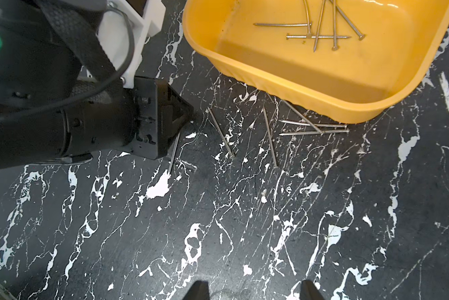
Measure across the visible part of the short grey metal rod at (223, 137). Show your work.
Actual size ≈ 7.3 cm
Opposite edges: (207, 108), (234, 157)
Size in pixels = √((234 − 207)² + (157 − 108)²) = 56 px
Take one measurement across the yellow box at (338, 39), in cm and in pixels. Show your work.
Actual size ≈ 22.8 cm
Opposite edges: (187, 39), (441, 39)
Size in pixels = 441 − 187 = 254 px
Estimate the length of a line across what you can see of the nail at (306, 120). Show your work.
Actual size ≈ 6.0 cm
Opposite edges: (283, 100), (322, 133)
Size in pixels = √((322 − 283)² + (133 − 100)²) = 51 px
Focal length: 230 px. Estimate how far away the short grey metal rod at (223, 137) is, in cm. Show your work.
Distance = focal length × actual size ÷ size in pixels = 230 × 7.3 ÷ 56 = 30.0 cm
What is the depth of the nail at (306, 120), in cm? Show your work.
Distance = focal length × actual size ÷ size in pixels = 230 × 6.0 ÷ 51 = 27.1 cm
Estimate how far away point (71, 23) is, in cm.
11.7
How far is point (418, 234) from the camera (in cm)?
21.3
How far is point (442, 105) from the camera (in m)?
0.228
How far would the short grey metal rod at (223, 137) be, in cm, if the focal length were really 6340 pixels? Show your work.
Distance = focal length × actual size ÷ size in pixels = 6340 × 7.3 ÷ 56 = 826.5 cm
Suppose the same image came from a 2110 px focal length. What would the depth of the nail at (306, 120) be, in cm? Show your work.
Distance = focal length × actual size ÷ size in pixels = 2110 × 6.0 ÷ 51 = 248.2 cm
